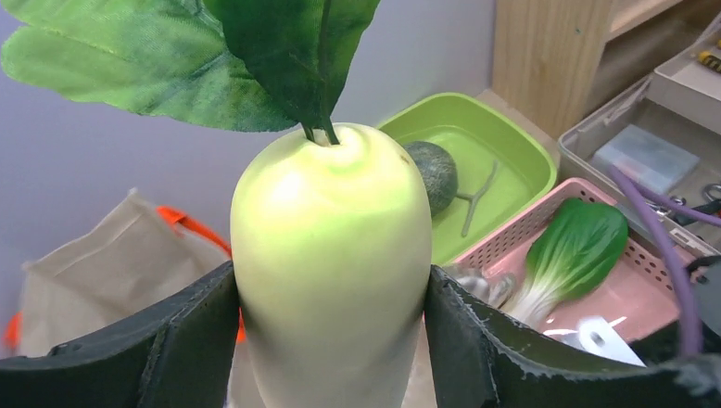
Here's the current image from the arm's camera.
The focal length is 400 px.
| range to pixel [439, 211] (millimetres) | 617 |
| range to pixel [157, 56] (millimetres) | 88 |
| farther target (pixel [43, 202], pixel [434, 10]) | pixel [434, 10] |
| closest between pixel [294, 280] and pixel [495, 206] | pixel [294, 280] |
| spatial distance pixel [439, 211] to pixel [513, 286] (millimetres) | 161 |
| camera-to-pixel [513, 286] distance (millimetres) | 507 |
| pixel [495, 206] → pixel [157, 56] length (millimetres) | 618 |
